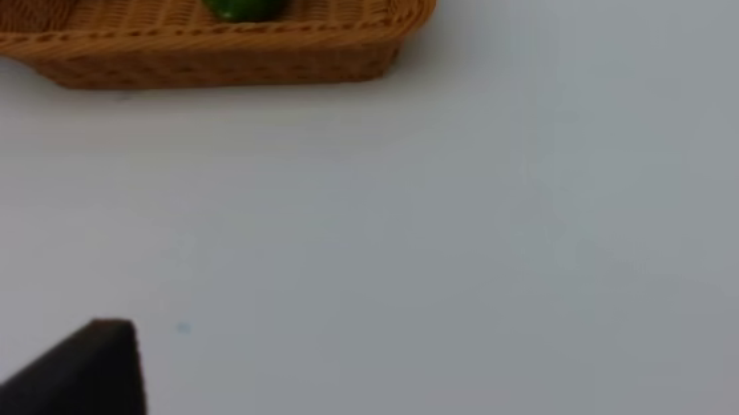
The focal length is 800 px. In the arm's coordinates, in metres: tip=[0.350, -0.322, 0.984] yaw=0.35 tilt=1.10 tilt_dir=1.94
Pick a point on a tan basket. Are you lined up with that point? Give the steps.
Tan basket: pixel (227, 59)
Spot straight below the gripper: below the picture
Offset right in the picture ~ -0.139 m
Offset up in the picture ~ 0.321 m
Picture right, in the arm's axes = (cos(yaw), sin(yaw)) = (cos(0.35), sin(0.35)) = (0.939, 0.343)
Picture up, in the arm's axes = (-sin(yaw), cos(yaw)) = (-0.343, 0.939)
Move = offset right * picture right + offset up * picture up = -0.139 * (0.939, 0.343) + 0.321 * (-0.343, 0.939) = (-0.241, 0.254) m
Target = tip + move = (0.350, -0.322) + (-0.241, 0.254) = (0.109, -0.068) m
Distance to move = sqrt((-0.241)**2 + 0.254**2) = 0.350 m
Lined up (within 0.02 m)? 0.350 >= 0.02, so no
